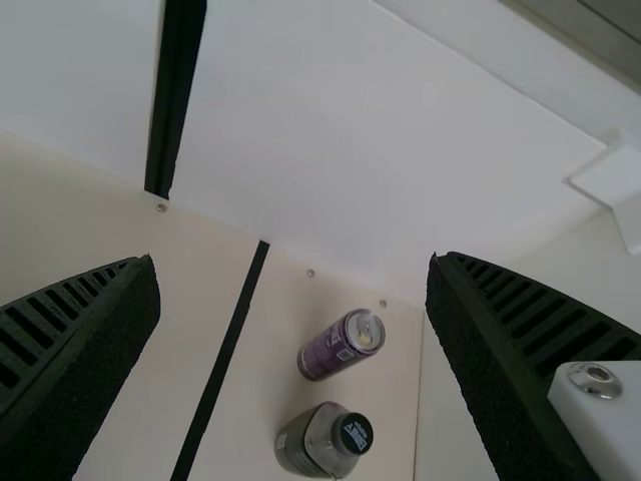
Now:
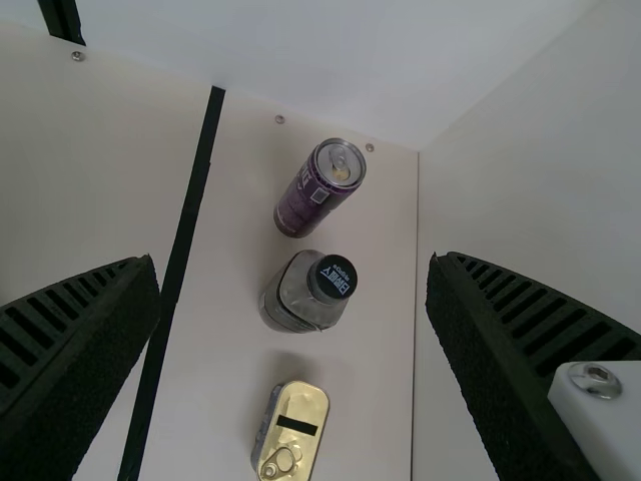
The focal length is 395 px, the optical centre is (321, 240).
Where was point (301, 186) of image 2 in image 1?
[330, 344]
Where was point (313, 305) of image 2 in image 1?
[331, 454]
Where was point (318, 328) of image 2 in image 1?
[333, 476]
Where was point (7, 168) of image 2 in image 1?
hidden
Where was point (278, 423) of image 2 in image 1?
out of view
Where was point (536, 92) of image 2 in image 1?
hidden
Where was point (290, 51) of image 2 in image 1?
[330, 227]
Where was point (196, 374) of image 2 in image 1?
out of view
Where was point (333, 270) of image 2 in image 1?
[354, 426]
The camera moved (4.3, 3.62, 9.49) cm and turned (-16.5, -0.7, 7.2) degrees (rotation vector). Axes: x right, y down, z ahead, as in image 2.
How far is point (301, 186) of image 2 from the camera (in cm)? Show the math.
In image 1: (330, 344)
Lens distortion: small
Corrected for the turn = (330, 344) rotated by (16.5, 0.7, -7.2) degrees = (340, 226)
Disparity in y = 226 - 186 = 40 px
Pixels from centre = 226 - 240 = -14 px
Depth = (focal length × move down - pixels from centre × move ahead) / disparity = (395 × 3.62 - (-14) × 9.49) / 40 = (1429.9 - (-132.86)) / 40 = 1562.76 / 40 = 39.1 cm
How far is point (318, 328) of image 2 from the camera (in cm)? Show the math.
In image 1: (333, 476)
Lens distortion: small
Corrected for the turn = (333, 476) rotated by (16.5, 0.7, -7.2) degrees = (356, 338)
Disparity in x = 356 - 318 = 38 px
Pixels from centre = 356 - 321 = 35 px
Depth = (focal length × move right - pixels from centre × move ahead) / disparity = (395 × 4.3 - 35 × 9.49) / 38 = (1698.5 - 332.15) / 38 = 1366.35 / 38 = 36.0 cm
